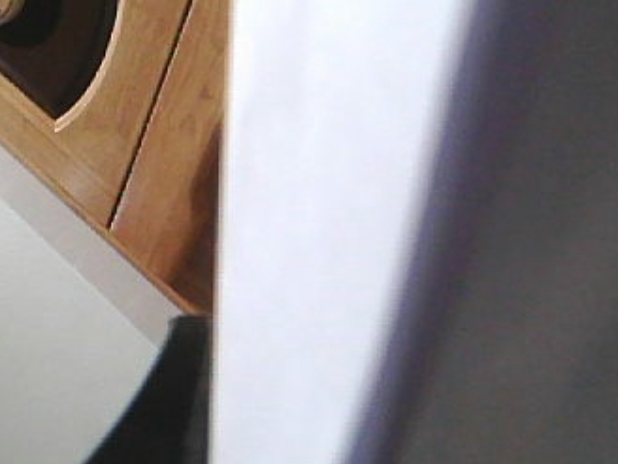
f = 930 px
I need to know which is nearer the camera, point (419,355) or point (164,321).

point (419,355)

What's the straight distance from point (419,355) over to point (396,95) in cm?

2.3 centimetres

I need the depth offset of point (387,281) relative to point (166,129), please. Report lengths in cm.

-73.0 centimetres

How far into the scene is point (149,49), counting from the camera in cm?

76.0 centimetres

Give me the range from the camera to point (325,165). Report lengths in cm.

6.3 centimetres

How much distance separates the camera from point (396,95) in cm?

5.6 centimetres

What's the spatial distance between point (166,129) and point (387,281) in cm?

74.7 centimetres

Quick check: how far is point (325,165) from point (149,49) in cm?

72.5 centimetres

